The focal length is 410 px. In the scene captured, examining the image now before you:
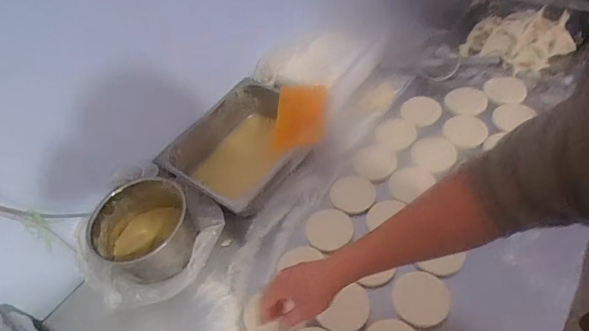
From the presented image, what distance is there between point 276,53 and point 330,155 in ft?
1.09

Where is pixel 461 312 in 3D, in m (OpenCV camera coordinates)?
(0.291, 0.255, 0.714)

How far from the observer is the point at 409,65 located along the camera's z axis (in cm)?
121.5

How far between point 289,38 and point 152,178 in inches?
20.03

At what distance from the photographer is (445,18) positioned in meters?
1.31

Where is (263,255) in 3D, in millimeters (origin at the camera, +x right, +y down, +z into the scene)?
(-63, 184, 837)

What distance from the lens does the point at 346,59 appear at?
1248 mm

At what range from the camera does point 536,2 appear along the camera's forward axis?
1.20 meters

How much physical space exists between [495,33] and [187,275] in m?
0.98

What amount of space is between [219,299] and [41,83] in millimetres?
475

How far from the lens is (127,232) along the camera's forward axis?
87.5 cm

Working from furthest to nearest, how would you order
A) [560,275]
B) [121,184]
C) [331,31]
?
[331,31] > [121,184] > [560,275]

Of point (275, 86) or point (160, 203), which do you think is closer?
point (160, 203)

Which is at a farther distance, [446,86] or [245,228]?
[446,86]

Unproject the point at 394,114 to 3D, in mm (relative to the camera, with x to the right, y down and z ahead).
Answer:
(249, -128, 1020)

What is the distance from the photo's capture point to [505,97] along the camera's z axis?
1005mm

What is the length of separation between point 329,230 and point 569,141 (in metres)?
0.52

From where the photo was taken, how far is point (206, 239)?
856 millimetres

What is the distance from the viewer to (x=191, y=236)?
0.85m

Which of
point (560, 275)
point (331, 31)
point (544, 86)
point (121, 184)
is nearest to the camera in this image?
point (560, 275)

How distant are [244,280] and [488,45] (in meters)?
0.87

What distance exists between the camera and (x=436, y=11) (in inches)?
49.75

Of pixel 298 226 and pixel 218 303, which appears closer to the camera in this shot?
pixel 218 303
